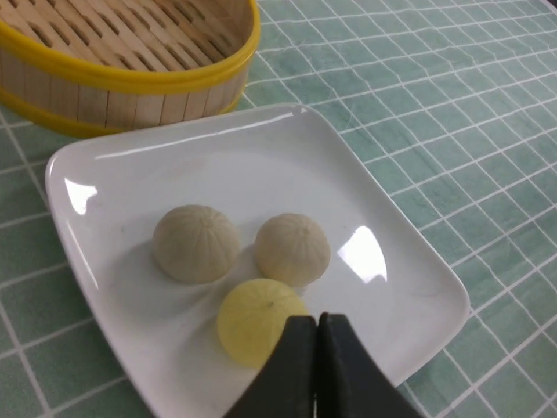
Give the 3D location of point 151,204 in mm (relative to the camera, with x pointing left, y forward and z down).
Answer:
(85, 354, -3)

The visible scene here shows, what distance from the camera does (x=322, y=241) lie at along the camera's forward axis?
0.35m

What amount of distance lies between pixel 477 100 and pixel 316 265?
1.202 feet

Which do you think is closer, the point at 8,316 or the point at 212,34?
the point at 8,316

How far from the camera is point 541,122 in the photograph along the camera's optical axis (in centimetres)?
61.2

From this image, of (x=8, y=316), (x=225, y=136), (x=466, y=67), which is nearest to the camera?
(x=8, y=316)

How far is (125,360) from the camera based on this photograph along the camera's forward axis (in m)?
0.28

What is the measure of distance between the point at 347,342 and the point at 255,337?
0.650 ft

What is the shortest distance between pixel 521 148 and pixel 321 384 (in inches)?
21.08

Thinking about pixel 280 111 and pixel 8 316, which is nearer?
pixel 8 316

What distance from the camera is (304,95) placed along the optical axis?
1.611 ft

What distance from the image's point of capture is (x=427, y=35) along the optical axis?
0.66 meters

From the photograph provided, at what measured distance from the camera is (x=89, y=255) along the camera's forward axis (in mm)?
320

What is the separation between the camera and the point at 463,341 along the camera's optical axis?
36.8 centimetres

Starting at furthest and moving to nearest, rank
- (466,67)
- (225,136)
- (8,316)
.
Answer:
(466,67), (225,136), (8,316)

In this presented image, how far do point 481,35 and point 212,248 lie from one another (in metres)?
0.57

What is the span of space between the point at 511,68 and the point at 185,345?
0.58 m

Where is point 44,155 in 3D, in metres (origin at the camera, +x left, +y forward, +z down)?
(0.156, 0.359, -0.036)

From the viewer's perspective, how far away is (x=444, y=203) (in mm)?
454

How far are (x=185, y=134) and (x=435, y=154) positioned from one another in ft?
0.79

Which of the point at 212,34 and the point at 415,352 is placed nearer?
the point at 415,352

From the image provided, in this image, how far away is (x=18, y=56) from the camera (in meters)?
0.34

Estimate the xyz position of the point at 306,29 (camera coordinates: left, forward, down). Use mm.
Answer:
(-31, 569, -194)
